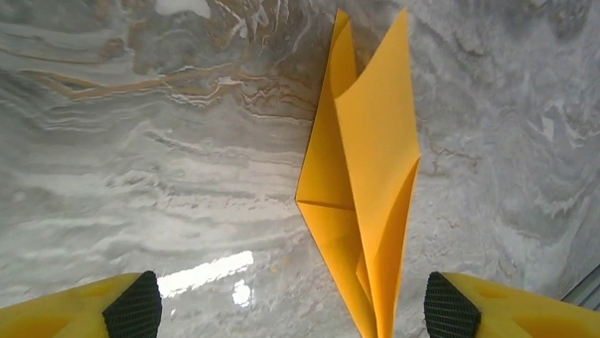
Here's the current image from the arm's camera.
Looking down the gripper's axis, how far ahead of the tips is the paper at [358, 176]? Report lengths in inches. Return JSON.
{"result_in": 2.8}
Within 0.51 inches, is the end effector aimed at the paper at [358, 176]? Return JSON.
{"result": false}
